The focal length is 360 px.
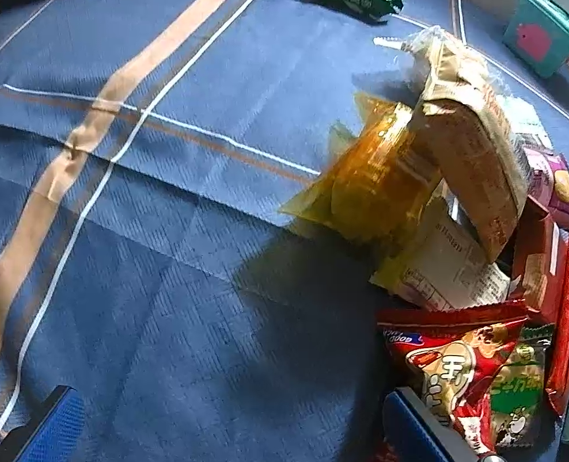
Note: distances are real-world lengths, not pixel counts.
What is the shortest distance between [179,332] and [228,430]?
0.052m

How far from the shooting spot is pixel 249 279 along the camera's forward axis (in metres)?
0.172

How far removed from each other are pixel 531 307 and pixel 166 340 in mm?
192

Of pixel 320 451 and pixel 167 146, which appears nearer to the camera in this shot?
pixel 320 451

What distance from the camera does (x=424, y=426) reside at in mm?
82

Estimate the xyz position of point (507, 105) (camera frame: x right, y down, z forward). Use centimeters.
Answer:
(17.4, -10.3, 22.3)

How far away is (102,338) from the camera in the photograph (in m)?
0.151

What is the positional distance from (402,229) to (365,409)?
0.091 m

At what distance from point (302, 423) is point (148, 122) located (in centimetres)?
19.5

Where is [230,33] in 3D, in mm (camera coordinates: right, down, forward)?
(-37, -162, 253)

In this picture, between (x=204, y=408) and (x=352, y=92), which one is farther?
(x=352, y=92)

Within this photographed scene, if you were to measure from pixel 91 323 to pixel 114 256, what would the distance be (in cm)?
3.7

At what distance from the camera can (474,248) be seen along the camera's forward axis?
17.6 cm

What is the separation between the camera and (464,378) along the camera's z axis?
116 millimetres

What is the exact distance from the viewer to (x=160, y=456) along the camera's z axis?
0.131m

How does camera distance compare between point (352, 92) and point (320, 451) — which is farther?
point (352, 92)

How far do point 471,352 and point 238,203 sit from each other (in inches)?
5.30

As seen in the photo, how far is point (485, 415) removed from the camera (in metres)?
0.123

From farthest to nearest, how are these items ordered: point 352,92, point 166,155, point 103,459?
1. point 352,92
2. point 166,155
3. point 103,459

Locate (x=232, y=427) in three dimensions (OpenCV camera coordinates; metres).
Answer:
(-0.022, 0.089, 0.142)

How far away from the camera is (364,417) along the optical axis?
5.90 inches

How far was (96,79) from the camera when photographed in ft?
0.730

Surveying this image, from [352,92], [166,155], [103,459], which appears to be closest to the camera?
[103,459]
